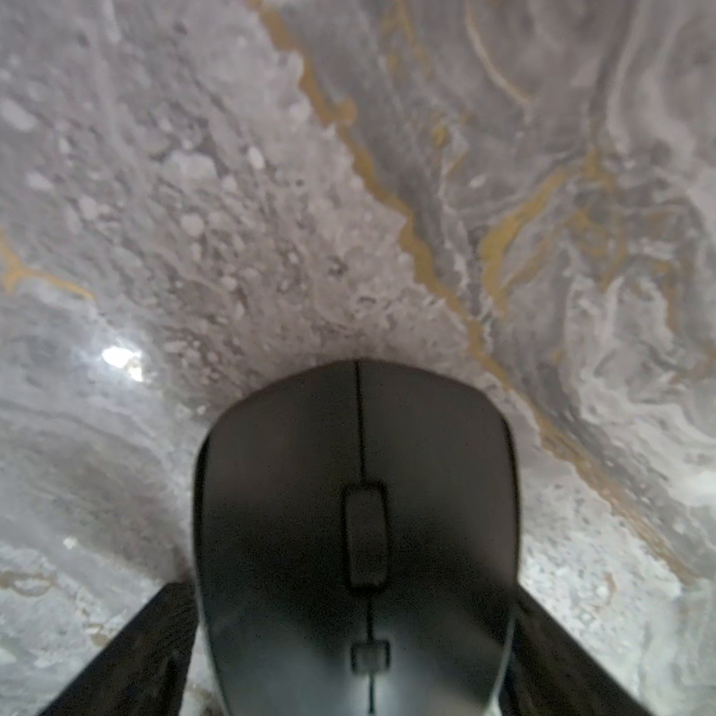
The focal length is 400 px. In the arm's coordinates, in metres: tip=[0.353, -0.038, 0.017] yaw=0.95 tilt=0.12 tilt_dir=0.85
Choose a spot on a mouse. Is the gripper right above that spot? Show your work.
Mouse: at (358, 493)
Spot straight below the gripper: (337, 577)
Offset right in the image: about 0.002 m
Offset up in the image: about 0.044 m
Image right, in the arm's axes = (cos(yaw), sin(yaw)) = (cos(0.95), sin(0.95)) = (0.582, 0.813)
Image up, in the arm's axes = (-sin(yaw), cos(yaw)) = (-0.813, 0.582)
Move = offset right * image right + offset up * image up = 0.002 * (0.582, 0.813) + 0.044 * (-0.813, 0.582) = (-0.035, 0.027) m
New position = tip + move = (0.353, -0.038) + (-0.035, 0.027) = (0.318, -0.011) m
Distance to move = sqrt((-0.035)^2 + 0.027^2) = 0.044 m
Lined up (within 0.02 m)? 0.044 >= 0.02, so no
